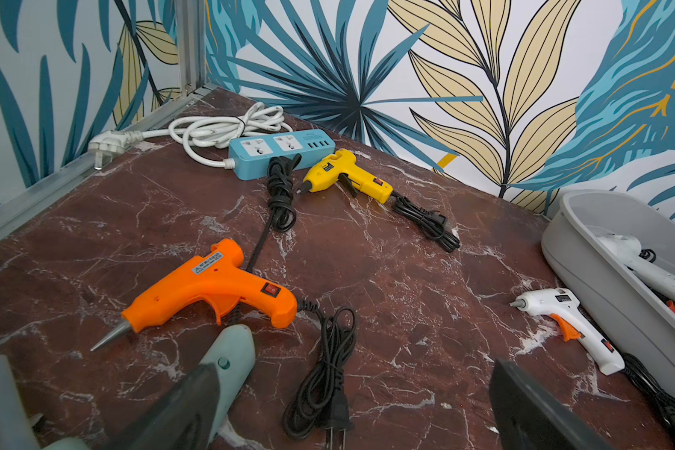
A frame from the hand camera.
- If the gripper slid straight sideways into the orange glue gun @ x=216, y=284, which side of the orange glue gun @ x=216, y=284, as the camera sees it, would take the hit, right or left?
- Right.
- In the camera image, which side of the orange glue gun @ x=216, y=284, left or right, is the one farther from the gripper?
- Left.
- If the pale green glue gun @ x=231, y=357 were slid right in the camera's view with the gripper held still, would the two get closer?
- Yes.
